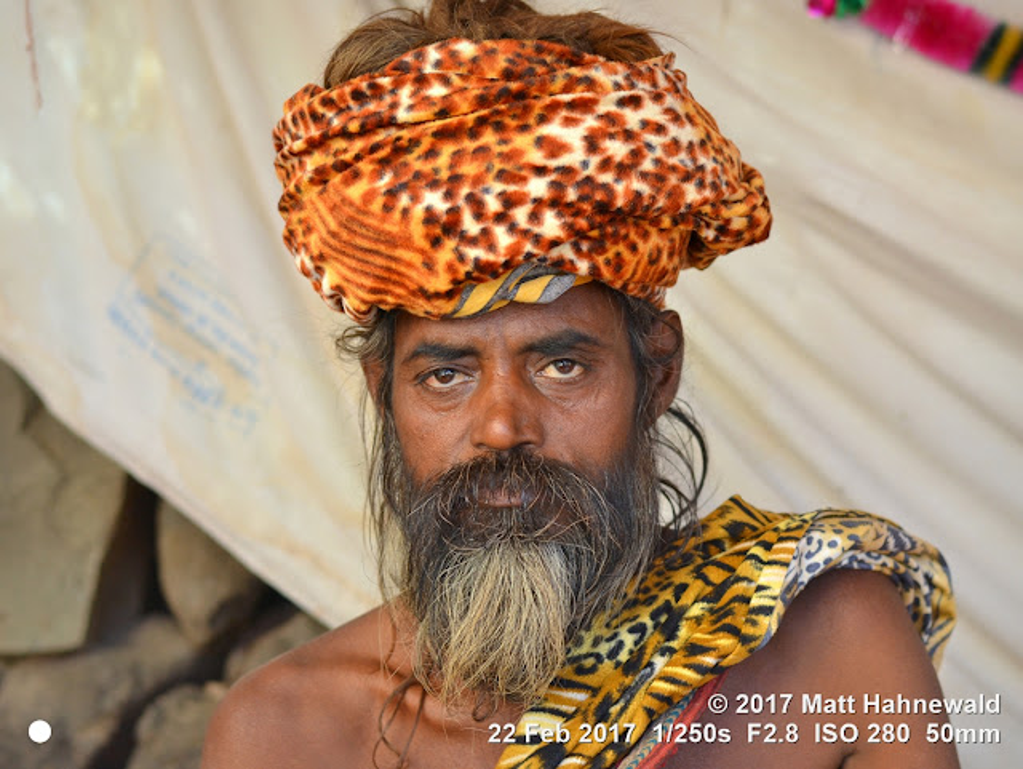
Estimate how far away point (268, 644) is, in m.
3.572
